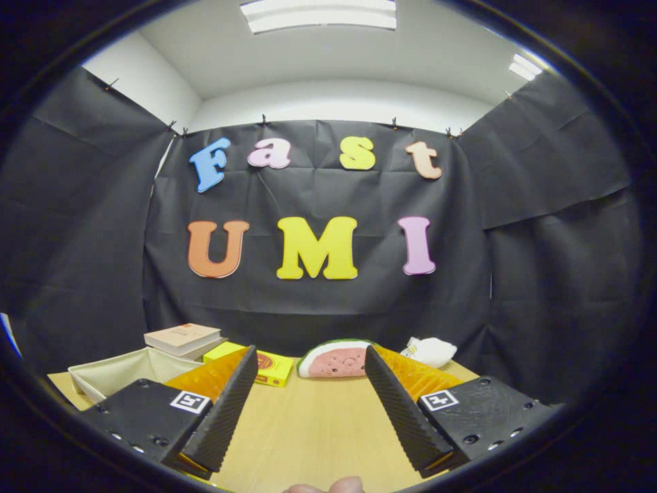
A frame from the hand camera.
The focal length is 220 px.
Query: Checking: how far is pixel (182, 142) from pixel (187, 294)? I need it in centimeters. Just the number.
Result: 109.1
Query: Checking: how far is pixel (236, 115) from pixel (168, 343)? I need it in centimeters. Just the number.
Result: 166.0
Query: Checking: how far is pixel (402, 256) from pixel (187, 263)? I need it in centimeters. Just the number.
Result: 104.1
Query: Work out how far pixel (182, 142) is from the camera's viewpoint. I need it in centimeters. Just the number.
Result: 102.6
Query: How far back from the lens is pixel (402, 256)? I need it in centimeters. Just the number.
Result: 95.2
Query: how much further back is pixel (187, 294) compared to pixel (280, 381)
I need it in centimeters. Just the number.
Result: 39.4
